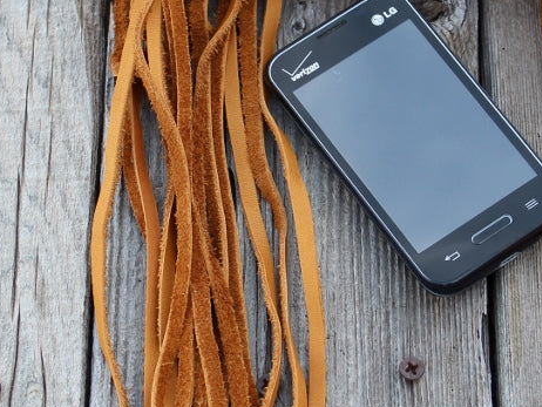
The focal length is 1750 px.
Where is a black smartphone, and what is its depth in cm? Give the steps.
Pixel: (418, 142)
Edges: (319, 27), (514, 252)
Apparent size = sqrt((514 - 319)^2 + (252 - 27)^2) = 298 px
Actual size ≈ 11.5 cm
Depth = focal length * actual size / apparent size = 1750 * 11.5 / 298 = 67.5 cm
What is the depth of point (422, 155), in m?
0.669
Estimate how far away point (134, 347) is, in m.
0.663
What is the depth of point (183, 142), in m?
0.654
